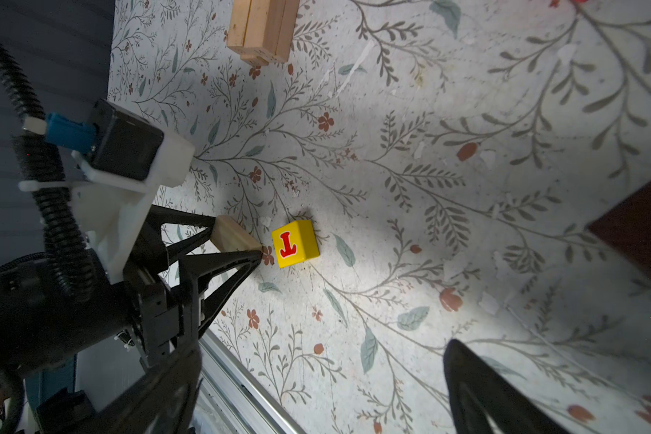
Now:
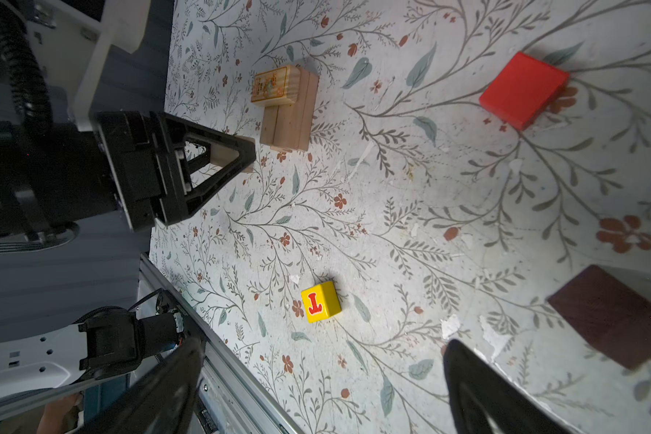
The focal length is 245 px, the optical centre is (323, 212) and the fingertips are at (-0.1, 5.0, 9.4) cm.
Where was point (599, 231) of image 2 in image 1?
out of view
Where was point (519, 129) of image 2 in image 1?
[578, 2]
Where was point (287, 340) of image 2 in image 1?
[253, 292]
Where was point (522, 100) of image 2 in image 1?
out of view
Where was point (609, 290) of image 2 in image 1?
out of view
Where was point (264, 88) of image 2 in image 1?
out of view
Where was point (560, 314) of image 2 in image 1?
[605, 242]
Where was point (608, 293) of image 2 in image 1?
out of view
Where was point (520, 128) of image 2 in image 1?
[579, 0]
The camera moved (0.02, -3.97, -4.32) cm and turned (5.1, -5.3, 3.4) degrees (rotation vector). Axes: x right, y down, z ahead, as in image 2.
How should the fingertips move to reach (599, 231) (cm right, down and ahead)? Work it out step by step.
Match in image 1: out of view, so can't triangulate
Estimated depth: about 13.0 cm
Right of the camera = (x - centre x) * depth / focal length = (599 - 323) * 13.0 / 245 = 14.6 cm
Down from the camera = (y - centre y) * depth / focal length = (231 - 212) * 13.0 / 245 = 1.0 cm
Offset = (right, down, depth) - fingertips = (14.6, 1.0, 13.0) - (-0.1, 5.0, 9.4) = (14.7, -4.0, 3.6) cm
Would closing now pinch that exact spot? no
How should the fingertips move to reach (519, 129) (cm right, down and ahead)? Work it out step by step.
Match in image 1: (578, 2)
Lens distortion: small
Without the rotation = (578, 2) rotated by (-5.1, 5.3, -3.4) degrees = (594, 3)
Parallax in y = 3 - 129 = -126 px
Pixels from centre = 3 - 212 = -209 px
Depth = (focal length * move down - pixels from centre * move ahead) / parallax = (245 * (-3.97) - (-209) * (-4.32)) / (-126) = (-972.65 - 902.88) / (-126) = -1875.53 / (-126) = 14.9 cm
Right of the camera: about 12.0 cm
Down from the camera: about -4.8 cm
Offset = (right, down, depth) - fingertips = (12.0, -4.8, 14.9) - (-0.1, 5.0, 9.4) = (12.1, -9.8, 5.5) cm
Would closing now pinch that exact spot? no
